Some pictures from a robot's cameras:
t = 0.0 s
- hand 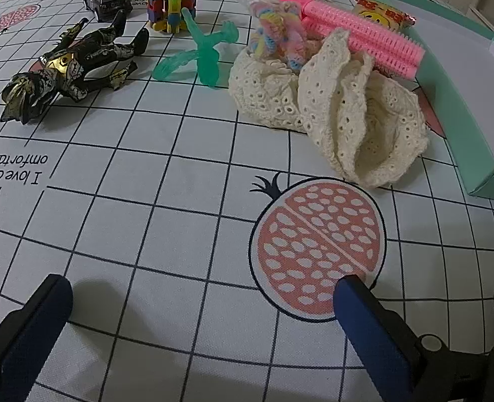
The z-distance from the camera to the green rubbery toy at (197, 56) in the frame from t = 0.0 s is 17.3cm.
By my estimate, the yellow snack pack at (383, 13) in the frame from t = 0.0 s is 19.8cm from the camera.
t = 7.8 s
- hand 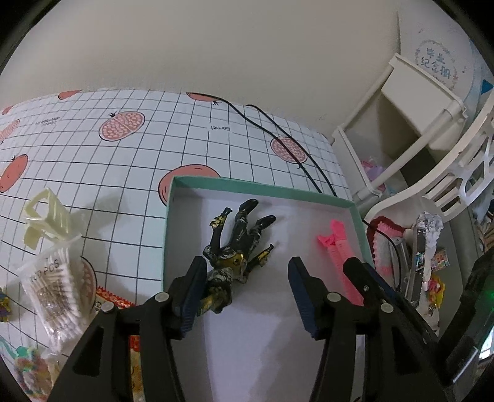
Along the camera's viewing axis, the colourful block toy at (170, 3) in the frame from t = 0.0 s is 18.3cm out.
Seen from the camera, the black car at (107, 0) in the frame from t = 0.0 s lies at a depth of 20.3cm.
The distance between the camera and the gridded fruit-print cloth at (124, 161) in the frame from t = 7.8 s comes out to 17.8cm.
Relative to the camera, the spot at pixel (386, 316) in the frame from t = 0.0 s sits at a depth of 8.3cm.
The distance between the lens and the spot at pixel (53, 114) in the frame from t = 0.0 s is 15.4cm.
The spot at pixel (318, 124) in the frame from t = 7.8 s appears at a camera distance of 42.5cm.
